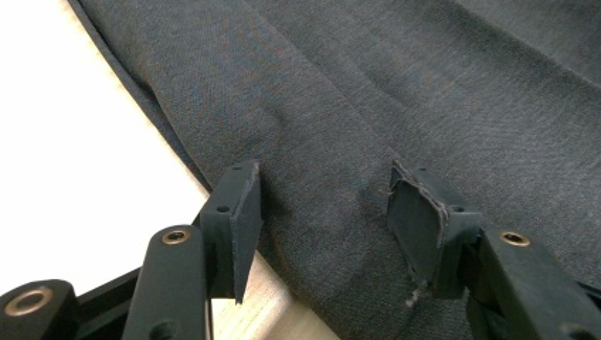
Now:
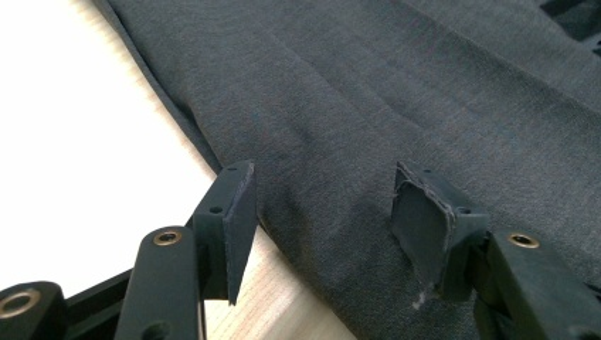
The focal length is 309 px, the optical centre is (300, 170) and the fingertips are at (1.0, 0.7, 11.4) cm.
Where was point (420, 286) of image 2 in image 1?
[413, 284]
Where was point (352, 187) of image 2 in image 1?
[331, 175]
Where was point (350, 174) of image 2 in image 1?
[329, 161]
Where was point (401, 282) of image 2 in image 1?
[395, 278]
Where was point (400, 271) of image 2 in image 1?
[393, 267]
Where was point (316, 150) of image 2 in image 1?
[293, 135]
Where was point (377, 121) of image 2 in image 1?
[358, 99]
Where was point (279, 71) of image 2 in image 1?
[252, 44]
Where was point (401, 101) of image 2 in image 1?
[385, 75]
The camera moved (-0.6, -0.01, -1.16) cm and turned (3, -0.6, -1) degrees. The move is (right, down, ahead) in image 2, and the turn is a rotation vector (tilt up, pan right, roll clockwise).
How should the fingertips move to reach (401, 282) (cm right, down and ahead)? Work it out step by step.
Same point in image 1: (395, 278)
Lens distortion: small
Corrected for the turn = (395, 278) rotated by (-3, 0.6, 1) degrees = (398, 299)
Parallax in y = 299 − 282 = 17 px
Pixels from centre = 299 − 170 = 129 px
Depth = (focal length × move down − pixels from centre × move ahead) / parallax = (309 × (-0.01) − 129 × (-1.16)) / 17 = (-3.09 − (-149.64)) / 17 = 146.55 / 17 = 8.6 cm
Right of the camera = (x − centre x) × depth / focal length = (401 − 300) × 8.6 / 309 = 2.8 cm
Down from the camera = (y − centre y) × depth / focal length = (282 − 170) × 8.6 / 309 = 3.1 cm
From the fingertips = (right, down, depth) − fingertips = (2.8, 3.1, 8.6) − (1.0, 0.7, 11.4) = (1.8, 2.4, -2.8) cm
Between the fingers? maybe
